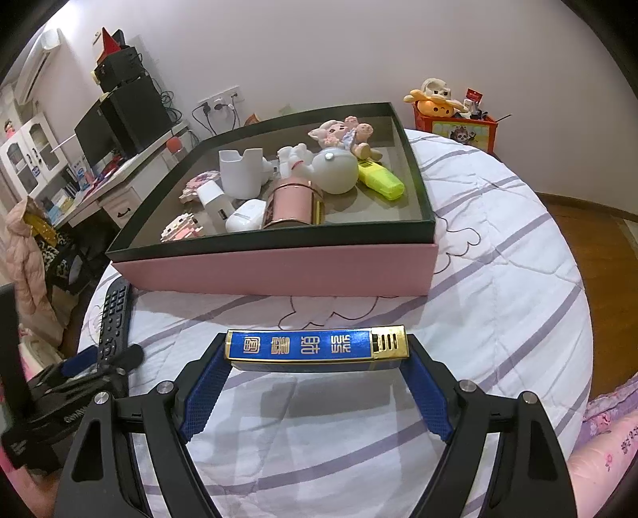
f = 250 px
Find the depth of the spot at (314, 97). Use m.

0.908

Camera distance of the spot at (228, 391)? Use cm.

13.5

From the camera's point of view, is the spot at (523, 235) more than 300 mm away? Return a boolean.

false

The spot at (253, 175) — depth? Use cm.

23.0

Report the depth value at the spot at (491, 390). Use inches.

3.8

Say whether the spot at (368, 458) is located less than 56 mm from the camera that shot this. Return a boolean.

false

